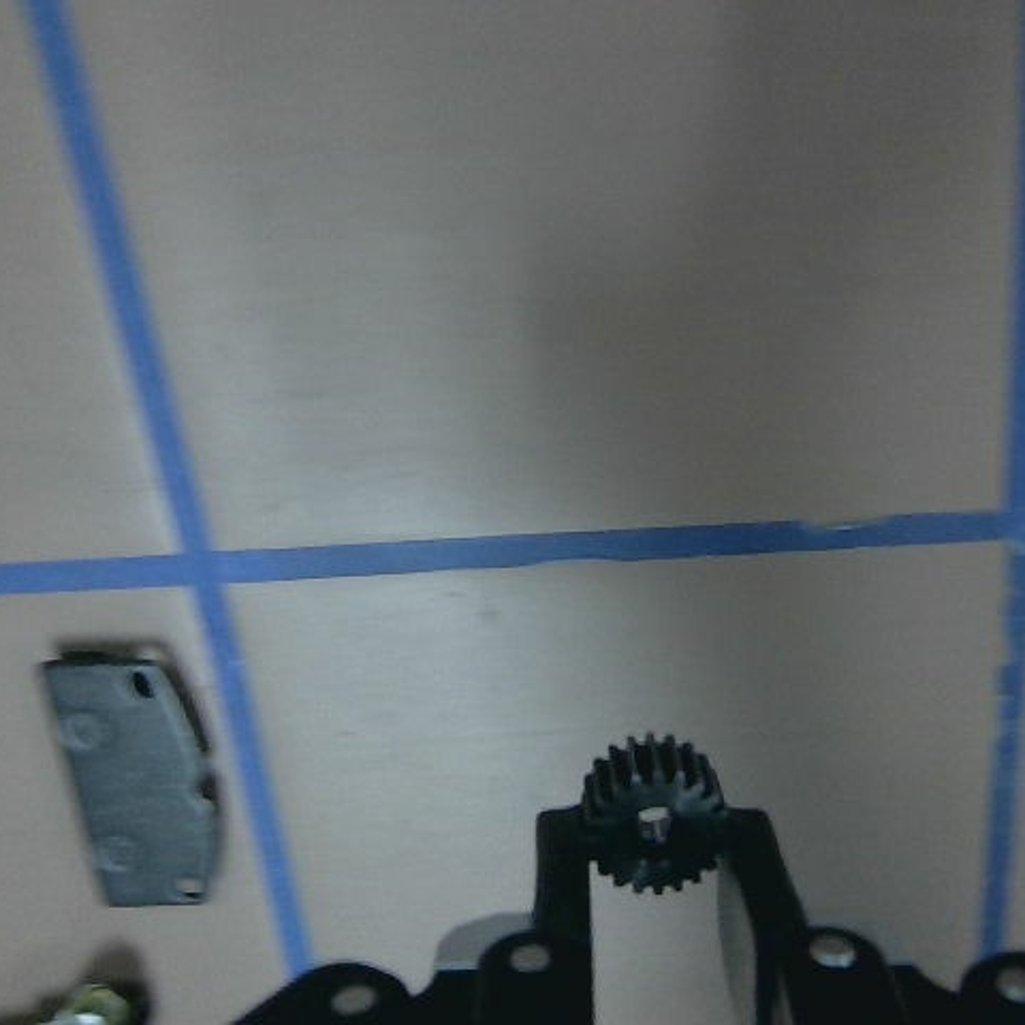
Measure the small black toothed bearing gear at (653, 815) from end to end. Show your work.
Actual size ~ 2.3 cm
Endpoints: (653, 735), (653, 889)
Size in the image = 889 - 735 = 154 px
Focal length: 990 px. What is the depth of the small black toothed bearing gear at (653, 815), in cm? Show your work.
Depth = focal length * actual size / size in the image = 990 * 2.3 / 154 = 14.8 cm
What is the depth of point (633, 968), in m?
0.111
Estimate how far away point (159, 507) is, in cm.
27.7
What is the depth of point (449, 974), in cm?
10.8
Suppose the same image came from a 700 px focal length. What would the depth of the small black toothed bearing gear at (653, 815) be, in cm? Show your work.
Depth = focal length * actual size / size in the image = 700 * 2.3 / 154 = 10.5 cm
